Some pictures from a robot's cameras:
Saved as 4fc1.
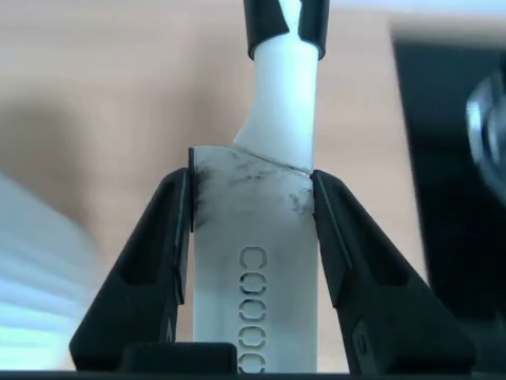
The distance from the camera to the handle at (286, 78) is 14 centimetres.
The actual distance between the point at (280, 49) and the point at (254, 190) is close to 6 centimetres.
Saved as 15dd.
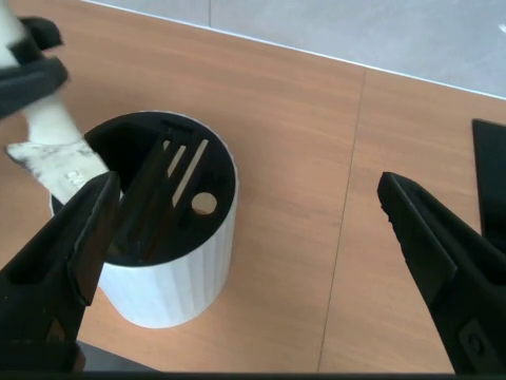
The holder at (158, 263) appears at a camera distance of 26 centimetres.
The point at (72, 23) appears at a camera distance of 68 centimetres.
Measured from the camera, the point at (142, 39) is 67 centimetres away.
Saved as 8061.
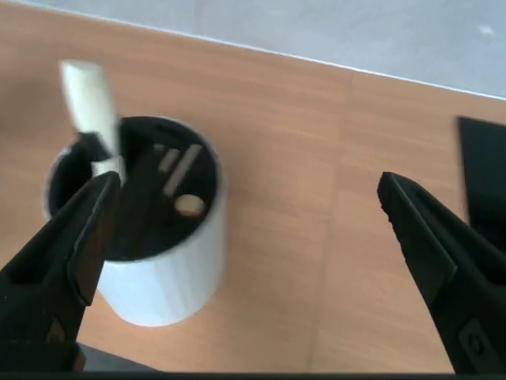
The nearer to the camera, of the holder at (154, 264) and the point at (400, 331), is the holder at (154, 264).
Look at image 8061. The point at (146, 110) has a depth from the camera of 62 centimetres.
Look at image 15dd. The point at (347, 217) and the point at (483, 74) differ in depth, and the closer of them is the point at (347, 217).
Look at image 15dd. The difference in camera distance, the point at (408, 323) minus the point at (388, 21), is -13 centimetres.
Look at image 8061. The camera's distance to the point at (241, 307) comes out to 44 centimetres.
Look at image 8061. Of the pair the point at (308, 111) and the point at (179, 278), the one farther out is the point at (308, 111).
